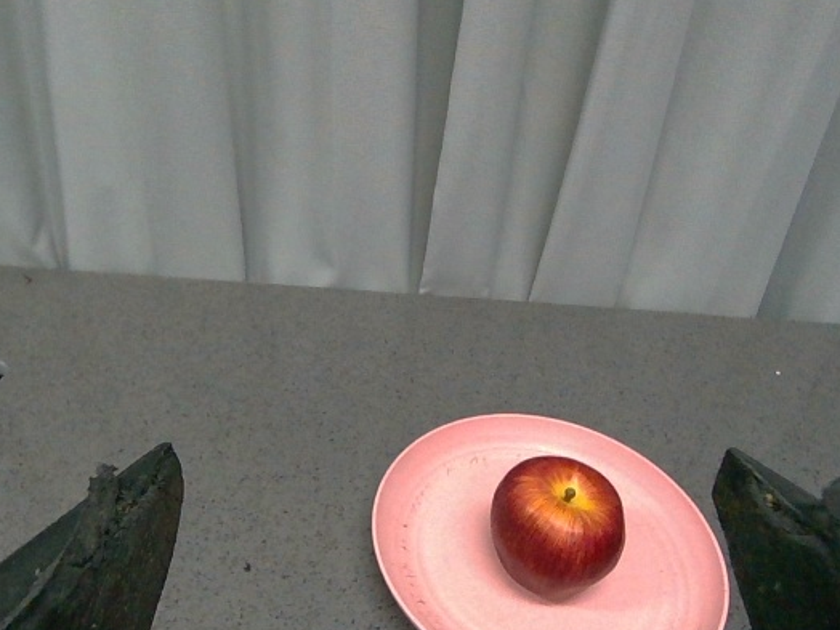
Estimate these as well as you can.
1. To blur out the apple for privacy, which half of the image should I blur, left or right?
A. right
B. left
A
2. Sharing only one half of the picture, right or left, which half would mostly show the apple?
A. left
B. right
B
